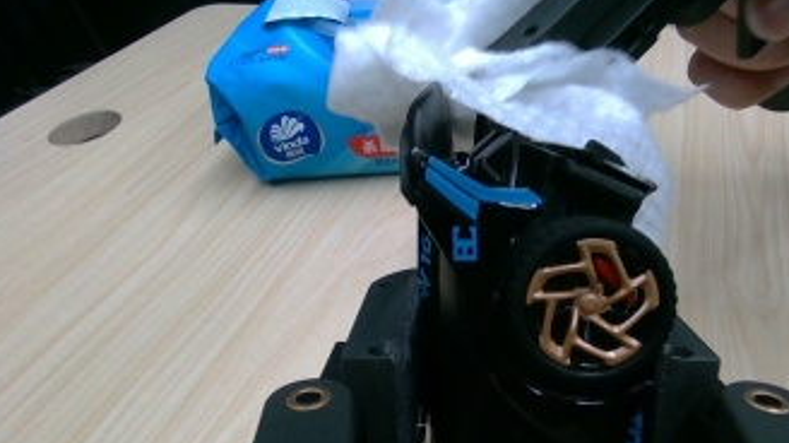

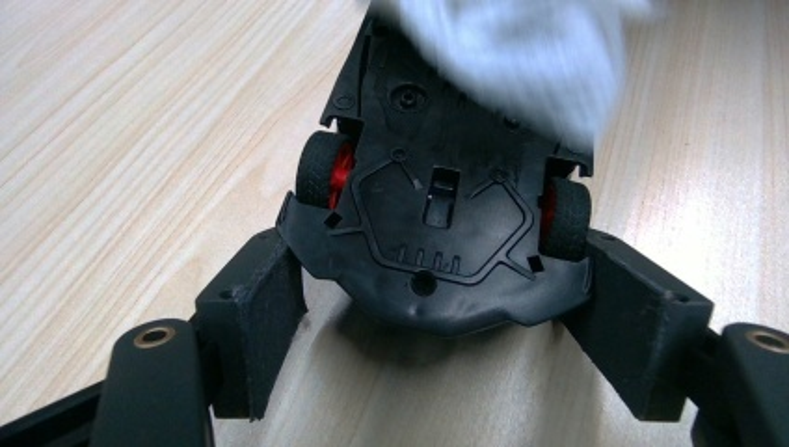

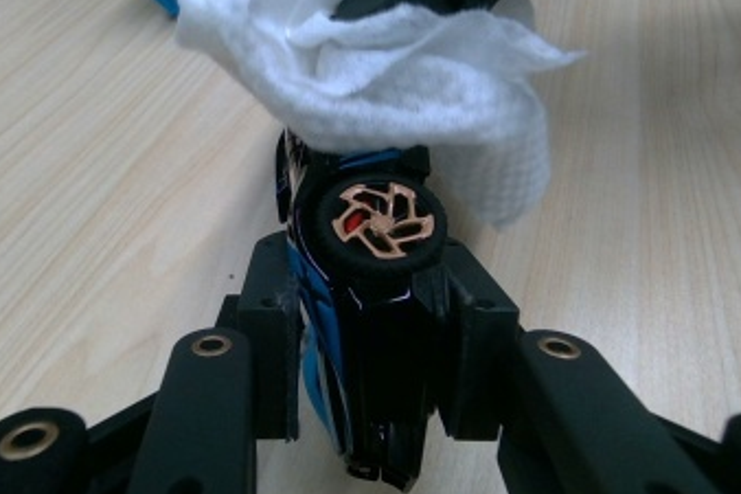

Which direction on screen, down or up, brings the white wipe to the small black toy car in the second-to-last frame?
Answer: Down
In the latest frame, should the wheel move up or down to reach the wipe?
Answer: Up
